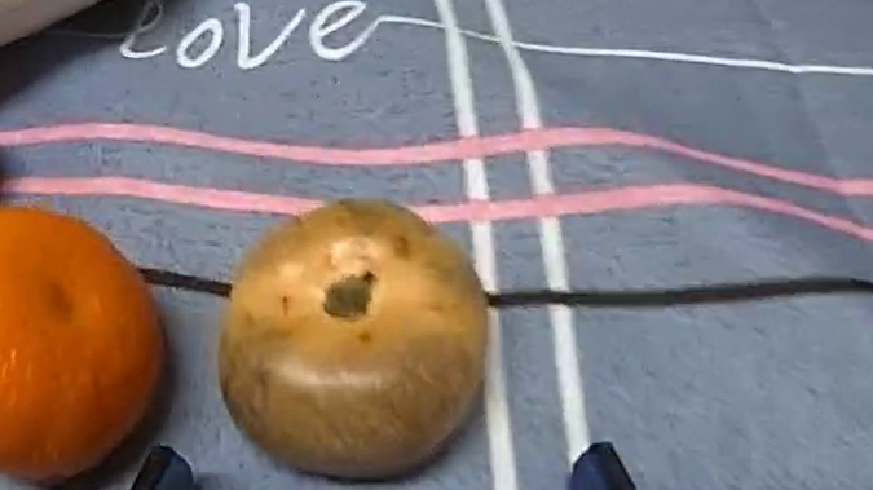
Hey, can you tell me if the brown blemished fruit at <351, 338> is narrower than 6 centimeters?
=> Yes.
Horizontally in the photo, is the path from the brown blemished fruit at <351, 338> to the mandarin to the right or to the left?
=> Left.
